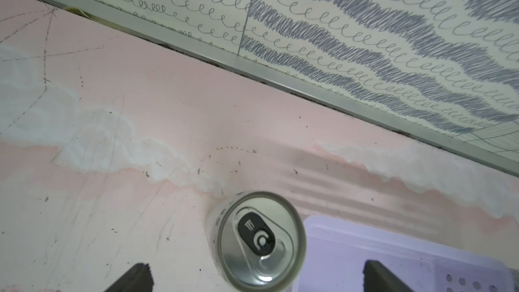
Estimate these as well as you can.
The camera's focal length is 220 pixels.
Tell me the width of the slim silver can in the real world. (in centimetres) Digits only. 6
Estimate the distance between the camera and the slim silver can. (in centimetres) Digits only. 13
